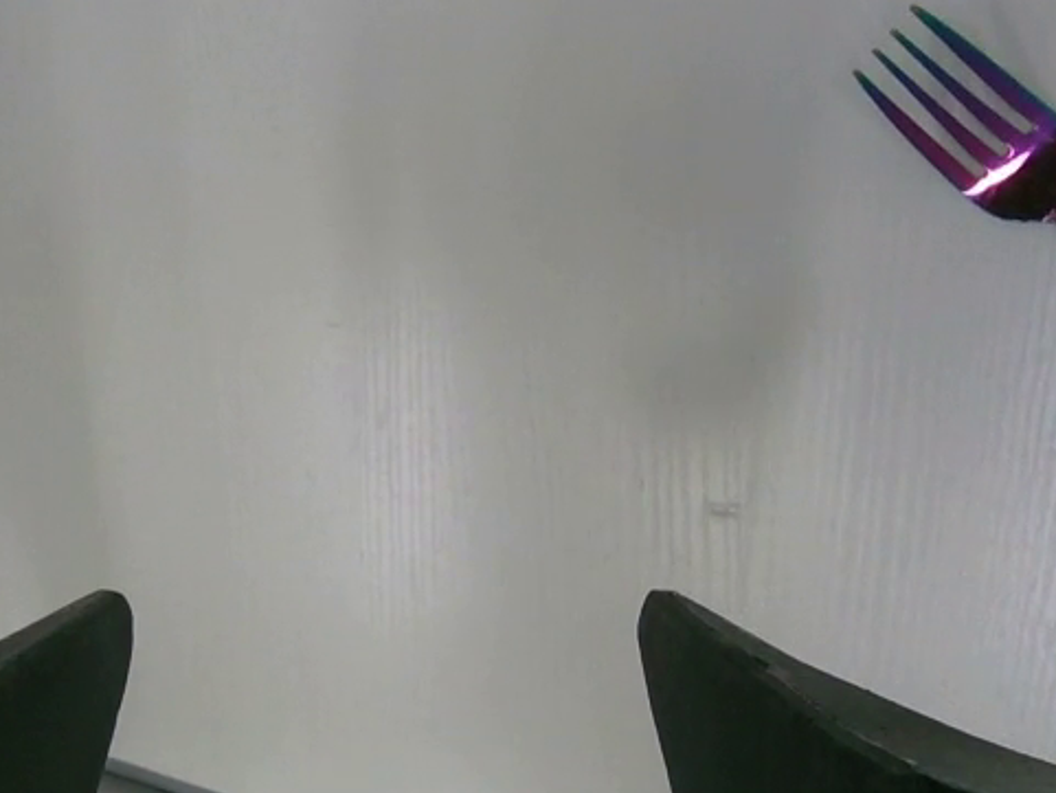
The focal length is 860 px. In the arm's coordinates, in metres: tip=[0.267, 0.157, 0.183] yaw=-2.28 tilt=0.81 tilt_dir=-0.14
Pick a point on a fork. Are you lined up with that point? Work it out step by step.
Fork: pixel (1035, 174)
Where the gripper would land if lowered vertically: (632, 449)
Gap right in the image ≈ 0.101 m
Gap up in the image ≈ 0.084 m
Image right, in the arm's axes = (cos(yaw), sin(yaw)) = (cos(-2.28), sin(-2.28)) = (-0.651, -0.759)
Image up, in the arm's axes = (-sin(yaw), cos(yaw)) = (0.759, -0.651)
Move = gap right · image right + gap up · image up = 0.101 · (-0.651, -0.759) + 0.084 · (0.759, -0.651) = (-0.002, -0.131) m
New position = tip + move = (0.267, 0.157) + (-0.002, -0.131) = (0.265, 0.026) m
Distance to move = √((-0.002)² + (-0.131)²) = 0.131 m
Lined up (within 0.02 m)? 0.131 ≥ 0.02, so no
